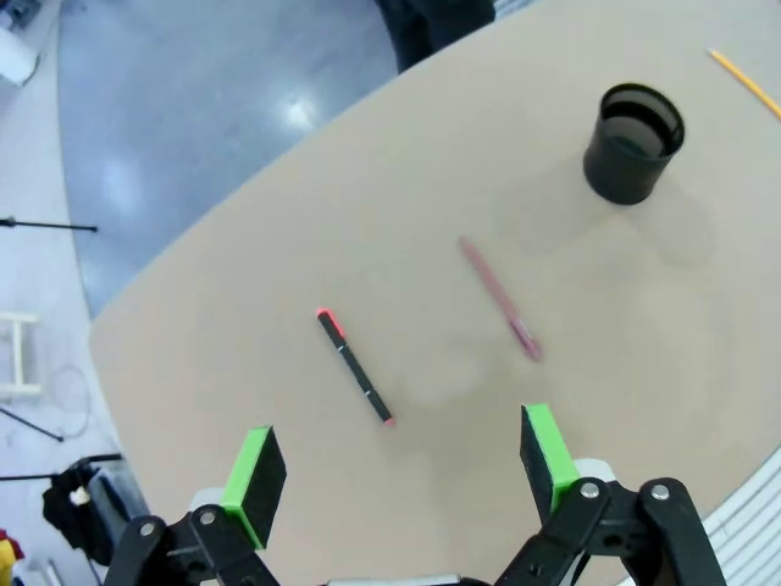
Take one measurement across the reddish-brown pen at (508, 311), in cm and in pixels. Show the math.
Real size ~ 14.3 cm
Edges: (462, 237), (539, 360)
Size in pixels = sqrt((539 - 462)**2 + (360 - 237)**2) = 145 px
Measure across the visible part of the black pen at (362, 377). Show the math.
Real size ~ 13.4 cm
Edges: (320, 308), (389, 421)
Size in pixels = sqrt((389 - 320)**2 + (421 - 308)**2) = 132 px
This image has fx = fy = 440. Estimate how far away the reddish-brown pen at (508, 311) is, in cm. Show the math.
Distance from the camera = focal length * real size / size in pixels = 440 * 14.3 / 145 = 43.4 cm
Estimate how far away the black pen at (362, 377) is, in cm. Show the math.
Distance from the camera = focal length * real size / size in pixels = 440 * 13.4 / 132 = 44.7 cm
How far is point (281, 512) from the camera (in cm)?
43.0
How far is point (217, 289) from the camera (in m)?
0.50
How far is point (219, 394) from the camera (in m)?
0.47
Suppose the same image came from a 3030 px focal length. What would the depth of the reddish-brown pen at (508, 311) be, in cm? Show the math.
Distance from the camera = focal length * real size / size in pixels = 3030 * 14.3 / 145 = 298.8 cm
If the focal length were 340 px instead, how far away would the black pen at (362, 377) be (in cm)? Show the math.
Distance from the camera = focal length * real size / size in pixels = 340 * 13.4 / 132 = 34.5 cm
